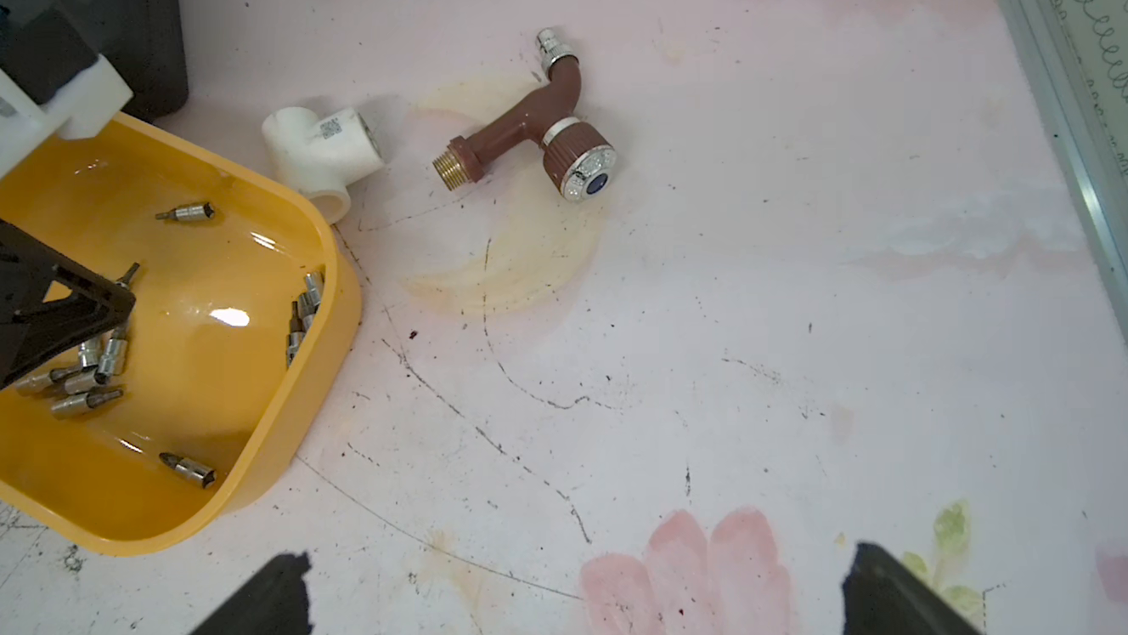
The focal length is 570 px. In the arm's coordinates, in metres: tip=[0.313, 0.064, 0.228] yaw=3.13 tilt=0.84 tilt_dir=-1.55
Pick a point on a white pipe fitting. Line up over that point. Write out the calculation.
White pipe fitting: pixel (318, 152)
Going straight down, the gripper lands at: (584, 520)
Gap right in the image ≈ -0.151 m
Gap up in the image ≈ 0.177 m
Image right, in the arm's axes = (cos(yaw), sin(yaw)) = (cos(3.13), sin(3.13)) = (-1.000, 0.012)
Image up, in the arm's axes = (-sin(yaw), cos(yaw)) = (-0.012, -1.000)
Move = gap right · image right + gap up · image up = -0.151 · (-1.000, 0.012) + 0.177 · (-0.012, -1.000) = (0.149, -0.179) m
Target = tip + move = (0.313, 0.064) + (0.149, -0.179) = (0.462, -0.115) m
Distance to move = √(0.149² + (-0.179)²) = 0.233 m
Lined up before the move (within 0.02 m)? 0.233 ≥ 0.02, so no
